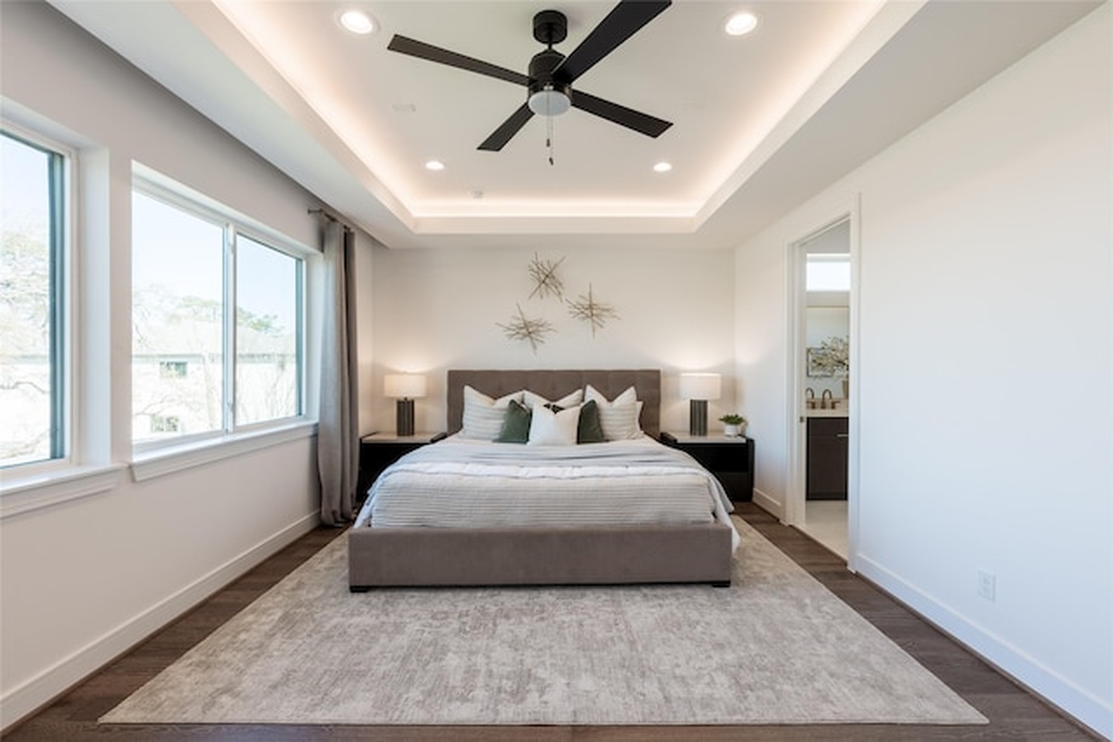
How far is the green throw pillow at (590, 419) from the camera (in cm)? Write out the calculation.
Endpoints: (593, 399), (592, 443)
True size ≈ 37.8 cm
Apparent size = √((593 − 592)² + (443 − 399)²) = 44 px
Focal length ≈ 510 px
Distance = focal length × true size ÷ apparent size = 510 × 37.8 ÷ 44 = 438.1 cm
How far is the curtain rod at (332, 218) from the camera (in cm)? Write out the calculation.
Endpoints: (308, 209), (355, 227)
True size ≈ 40.2 cm
Apparent size = √((355 − 308)² + (227 − 209)²) = 50 px
Distance = focal length × true size ÷ apparent size = 510 × 40.2 ÷ 50 = 410.0 cm
